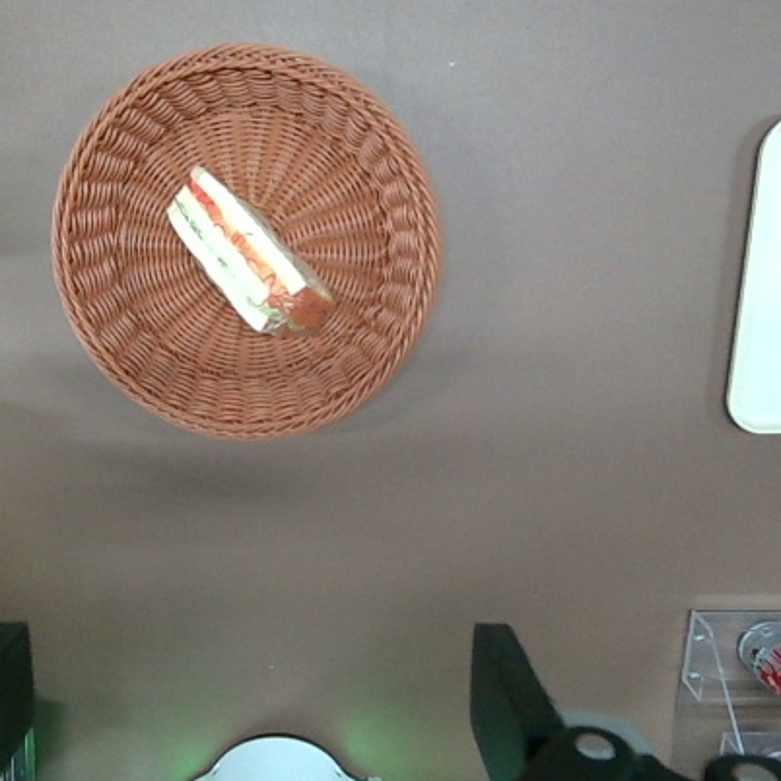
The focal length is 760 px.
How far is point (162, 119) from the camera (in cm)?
56.9
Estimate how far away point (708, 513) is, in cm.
68.1
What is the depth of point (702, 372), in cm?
64.4
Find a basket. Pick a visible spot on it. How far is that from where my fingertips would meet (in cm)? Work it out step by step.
Where the fingertips would meet: pixel (258, 636), depth ≈ 16.3 cm
Basket: pixel (276, 121), depth ≈ 57.8 cm
Ahead = object depth - fingertip depth = 57.8 - 16.3 = 41.5 cm
Right of the fingertips ≈ -1.7 cm
Down from the fingertips ≈ -26.3 cm
Distance = sqrt(ahead^2 + right^2 + down^2) = sqrt(41.5^2 + (-1.7)^2 + (-26.3)^2) = 49.2 cm
